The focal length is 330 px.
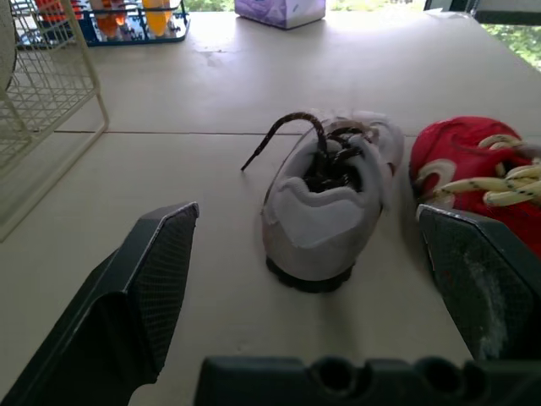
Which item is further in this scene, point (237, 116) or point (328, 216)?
point (237, 116)

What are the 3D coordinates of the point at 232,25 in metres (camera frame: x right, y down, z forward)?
(-0.063, -0.306, 0.571)

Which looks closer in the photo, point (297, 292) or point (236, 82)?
point (297, 292)

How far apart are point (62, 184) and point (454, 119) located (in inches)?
11.17

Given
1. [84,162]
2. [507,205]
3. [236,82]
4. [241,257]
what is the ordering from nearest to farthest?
1. [507,205]
2. [241,257]
3. [84,162]
4. [236,82]

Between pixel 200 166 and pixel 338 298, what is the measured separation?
0.492ft

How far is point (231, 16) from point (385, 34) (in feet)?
0.913

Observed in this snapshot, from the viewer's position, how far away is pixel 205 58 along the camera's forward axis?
1.482 ft

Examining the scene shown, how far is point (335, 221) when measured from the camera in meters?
0.152

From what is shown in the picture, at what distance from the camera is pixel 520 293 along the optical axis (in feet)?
0.201

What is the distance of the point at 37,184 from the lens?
0.250 metres

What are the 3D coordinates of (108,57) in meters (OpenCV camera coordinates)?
(-0.224, -0.202, 0.460)

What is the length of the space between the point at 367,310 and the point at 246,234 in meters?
0.083

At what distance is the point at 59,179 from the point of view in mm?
255

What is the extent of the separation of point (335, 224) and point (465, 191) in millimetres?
69

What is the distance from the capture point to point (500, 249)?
0.067 metres

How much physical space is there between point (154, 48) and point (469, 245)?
526 mm

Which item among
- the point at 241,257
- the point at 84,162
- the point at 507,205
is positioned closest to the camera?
the point at 507,205

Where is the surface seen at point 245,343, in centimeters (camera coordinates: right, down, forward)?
(-1.1, 6.7, 15.7)

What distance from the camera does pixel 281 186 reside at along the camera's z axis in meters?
0.163

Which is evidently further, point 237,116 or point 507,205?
point 237,116

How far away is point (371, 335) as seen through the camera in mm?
160

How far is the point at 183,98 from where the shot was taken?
35.7 cm
